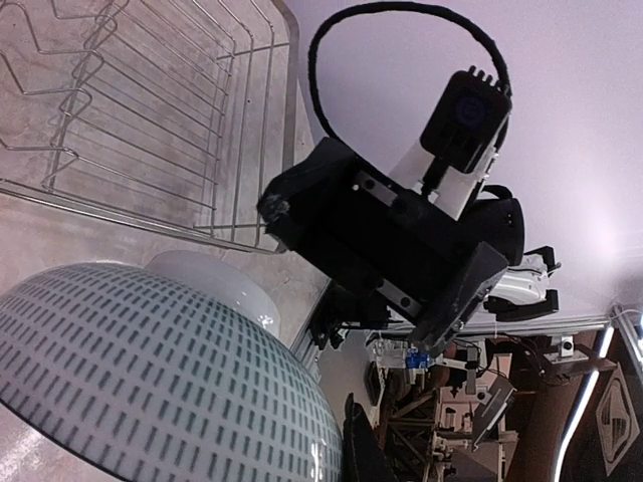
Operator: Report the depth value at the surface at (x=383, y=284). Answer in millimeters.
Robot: 201 millimeters
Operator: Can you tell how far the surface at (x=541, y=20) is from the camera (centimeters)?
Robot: 50.3 centimeters
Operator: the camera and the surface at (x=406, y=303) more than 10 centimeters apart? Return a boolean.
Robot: true
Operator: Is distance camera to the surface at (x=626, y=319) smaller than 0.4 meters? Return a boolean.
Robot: false
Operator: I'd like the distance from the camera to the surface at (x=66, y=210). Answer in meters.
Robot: 0.215 meters
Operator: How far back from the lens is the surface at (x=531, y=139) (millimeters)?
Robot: 624 millimeters
